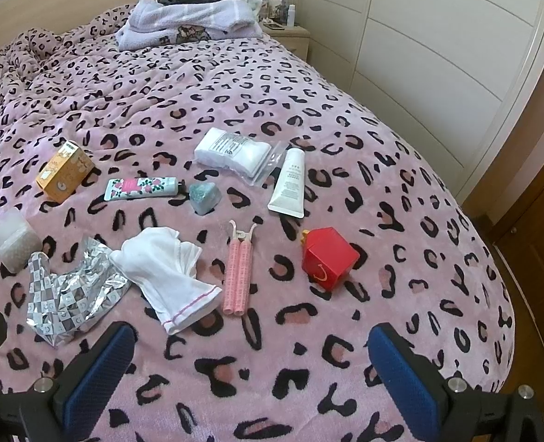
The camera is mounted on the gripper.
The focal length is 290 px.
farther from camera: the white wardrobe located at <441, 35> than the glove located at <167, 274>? Yes
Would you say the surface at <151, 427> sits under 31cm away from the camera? Yes
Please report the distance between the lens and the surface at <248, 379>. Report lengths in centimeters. That's 24.2cm.
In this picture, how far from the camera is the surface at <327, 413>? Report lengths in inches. Its depth is about 8.8in.
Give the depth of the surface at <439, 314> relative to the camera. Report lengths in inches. The surface at <439, 314> sits about 12.0in away.
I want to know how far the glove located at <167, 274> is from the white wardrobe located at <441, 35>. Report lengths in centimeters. About 109.9cm.
